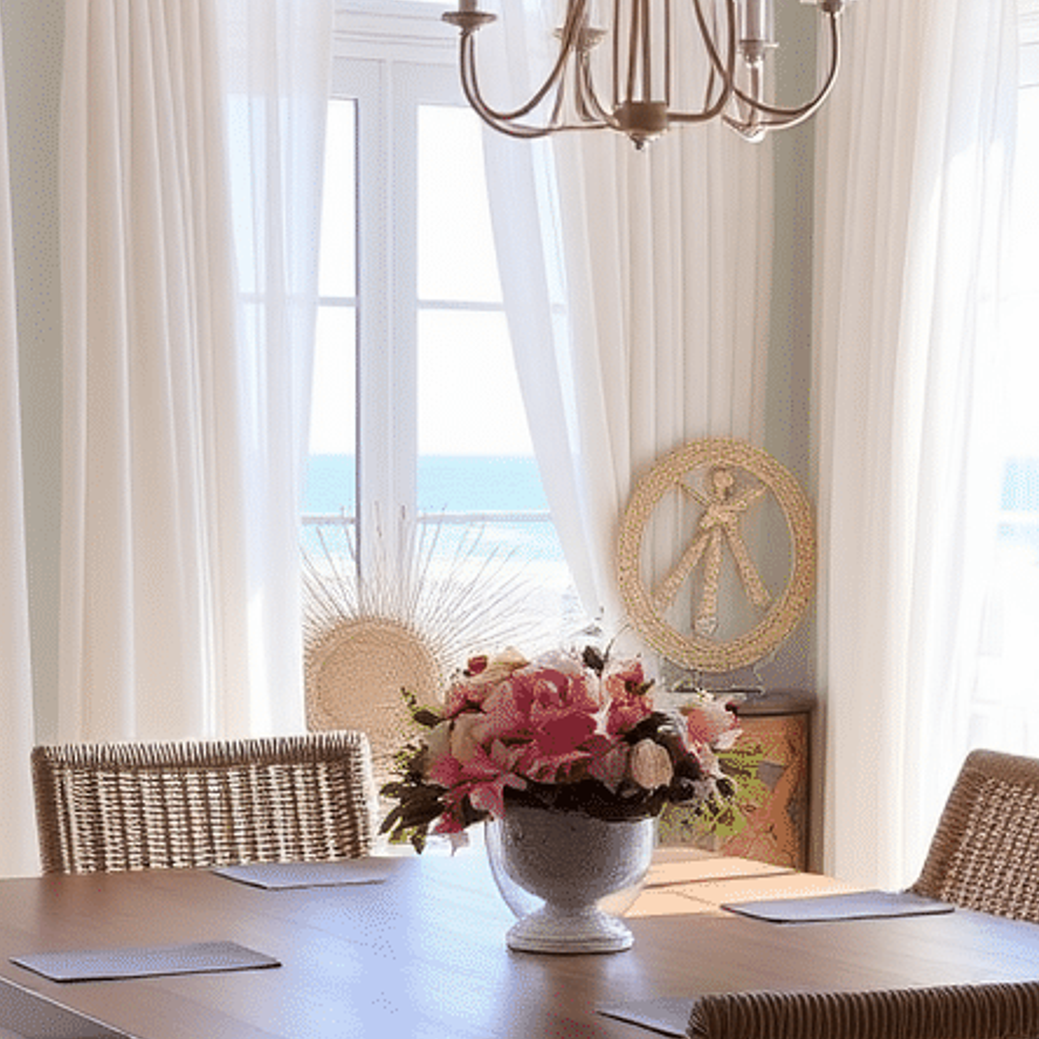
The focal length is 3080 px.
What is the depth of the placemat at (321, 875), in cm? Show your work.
Edges: (216, 875), (397, 870)
Real size: about 24.7 cm
Size in pixels = sqrt((397 - 216)^2 + (875 - 870)^2) = 181 px
Distance from the camera = focal length * real size / size in pixels = 3080 * 24.7 / 181 = 420.3 cm
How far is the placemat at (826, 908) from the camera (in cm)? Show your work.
Edges: (726, 914), (953, 900)
Real size: about 28.3 cm
Size in pixels = sqrt((953 - 726)^2 + (914 - 900)^2) = 227 px
Distance from the camera = focal length * real size / size in pixels = 3080 * 28.3 / 227 = 384.0 cm
